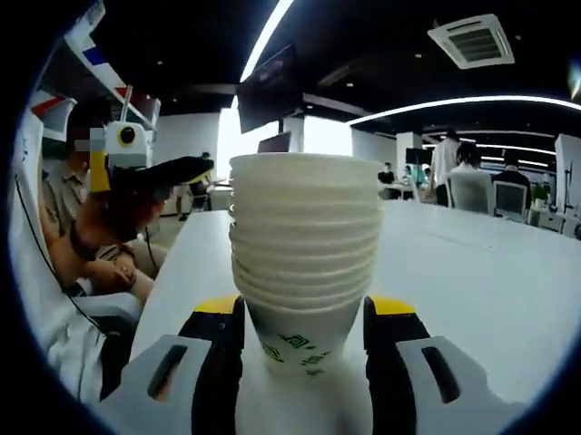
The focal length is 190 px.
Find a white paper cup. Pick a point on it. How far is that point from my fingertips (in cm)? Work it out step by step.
Where the fingertips would meet: pixel (316, 289), depth ≈ 12.8 cm
White paper cup: pixel (285, 168), depth ≈ 6.5 cm
Ahead = object depth - fingertip depth = 6.5 - 12.8 = -6.3 cm
Right of the fingertips ≈ -1.6 cm
Down from the fingertips ≈ -7.0 cm
Total distance = √(ahead² + right² + down²) = √((-6.3)² + (-1.6)² + (-7.0)²) = 9.6 cm
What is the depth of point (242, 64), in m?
2.668
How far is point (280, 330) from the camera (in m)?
0.075
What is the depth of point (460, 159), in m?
1.073
